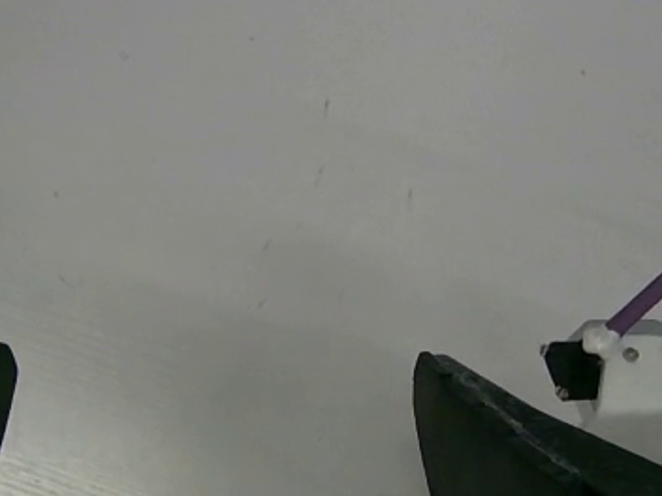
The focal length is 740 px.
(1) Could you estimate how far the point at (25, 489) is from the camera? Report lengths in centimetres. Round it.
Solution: ~36 cm.
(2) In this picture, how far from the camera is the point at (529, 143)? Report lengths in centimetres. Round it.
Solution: ~57 cm.
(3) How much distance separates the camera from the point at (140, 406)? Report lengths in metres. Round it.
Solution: ~0.39 m.
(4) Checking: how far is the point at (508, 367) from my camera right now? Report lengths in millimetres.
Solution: ~480 mm.
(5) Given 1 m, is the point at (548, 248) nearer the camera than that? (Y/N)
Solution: Y.
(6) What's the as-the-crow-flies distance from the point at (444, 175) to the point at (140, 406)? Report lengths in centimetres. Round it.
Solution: ~26 cm.
